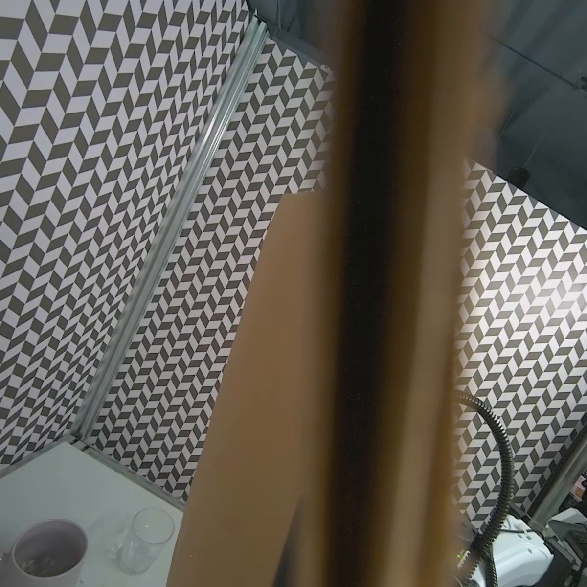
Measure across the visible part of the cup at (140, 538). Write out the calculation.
Physical span ≈ 6.5 cm
Opposite edges: (128, 530), (160, 552)
Span in pixels = √((160 − 128)² + (552 − 530)²) = 39 px
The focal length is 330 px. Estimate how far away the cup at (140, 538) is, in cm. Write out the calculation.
Distance = focal length × physical span ÷ span in pixels = 330 × 6.5 ÷ 39 = 55.0 cm
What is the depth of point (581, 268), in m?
0.68
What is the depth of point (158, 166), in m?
0.61
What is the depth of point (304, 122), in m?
0.69
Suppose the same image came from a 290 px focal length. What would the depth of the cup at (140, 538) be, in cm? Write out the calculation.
Distance = focal length × physical span ÷ span in pixels = 290 × 6.5 ÷ 39 = 48.3 cm
